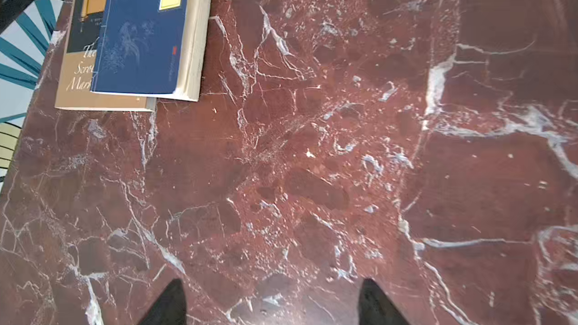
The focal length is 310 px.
Estimate the camera's range to the book seen at <157, 9>.
a. 639 mm
b. 304 mm
-> b
What translation, sideways and vertical only, points the jaws at the book seen at <157, 9>?
a. 114 mm to the left, then 43 mm up
b. 114 mm to the left, then 43 mm down
c. 114 mm to the right, then 43 mm down
d. 114 mm to the right, then 43 mm up
-> a
